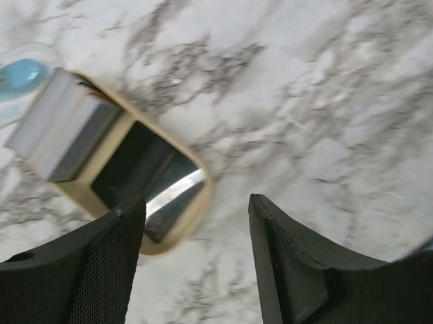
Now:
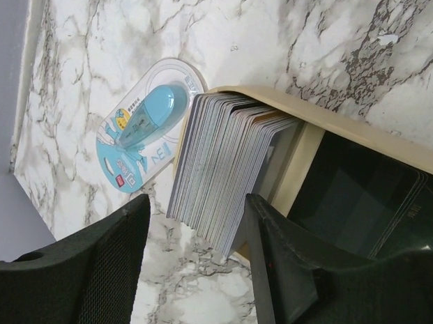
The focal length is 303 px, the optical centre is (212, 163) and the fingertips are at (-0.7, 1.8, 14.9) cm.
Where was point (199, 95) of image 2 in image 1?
[58, 77]
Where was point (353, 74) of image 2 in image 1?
[156, 93]
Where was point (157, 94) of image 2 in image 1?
[24, 64]
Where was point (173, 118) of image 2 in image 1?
[31, 86]
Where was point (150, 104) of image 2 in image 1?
[14, 70]
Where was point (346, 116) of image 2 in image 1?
[148, 116]
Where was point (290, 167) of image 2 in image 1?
[107, 140]
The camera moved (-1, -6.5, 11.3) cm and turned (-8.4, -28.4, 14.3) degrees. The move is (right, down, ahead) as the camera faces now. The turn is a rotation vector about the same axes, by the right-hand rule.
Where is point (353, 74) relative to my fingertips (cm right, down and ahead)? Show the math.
Match in image 1: (156, 93)
Lens distortion: small
Without the rotation = (156, 93) rotated by (8.4, 28.4, -14.3) degrees = (286, 40)
Shift in x = 286 − 353 = -67 px
Pixels from centre = 286 − 212 = 74 px
Depth = (focal length × move right − pixels from centre × move ahead) ÷ shift = (303 × (-1) − 74 × 11.3) ÷ (-67) = (-303 − 836.2) ÷ (-67) = -1139.2 ÷ (-67) = 17.0 cm
Right of the camera = (x − centre x) × depth ÷ focal length = (353 − 212) × 17.0 ÷ 303 = 7.9 cm
Down from the camera = (y − centre y) × depth ÷ focal length = (74 − 163) × 17.0 ÷ 303 = -5.0 cm
From the fingertips = (right, down, depth) − fingertips = (7.9, -5.0, 17.0) − (-0.7, 1.8, 14.9) = (8.6, -6.8, 2.1) cm
Between the fingers? no
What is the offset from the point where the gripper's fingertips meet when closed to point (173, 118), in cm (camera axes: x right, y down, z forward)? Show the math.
Match in image 1: (31, 86)
Lens distortion: small
Without the rotation = (31, 86) rotated by (8.4, 28.4, -14.3) degrees = (179, 77)
Shift in y = 77 − 118 = -41 px
Pixels from centre = 77 − 163 = -86 px
Depth = (focal length × move down − pixels from centre × move ahead) ÷ shift = (303 × (-6.5) − (-86) × 11.3) ÷ (-41) = (-1969.5 − (-971.8)) ÷ (-41) = -997.7 ÷ (-41) = 24.3 cm
Right of the camera = (x − centre x) × depth ÷ focal length = (173 − 212) × 24.3 ÷ 303 = -3.1 cm
Down from the camera = (y − centre y) × depth ÷ focal length = (118 − 163) × 24.3 ÷ 303 = -3.6 cm
From the fingertips = (right, down, depth) − fingertips = (-3.1, -3.6, 24.3) − (-0.7, 1.8, 14.9) = (-2.4, -5.4, 9.4) cm
Between the fingers? no
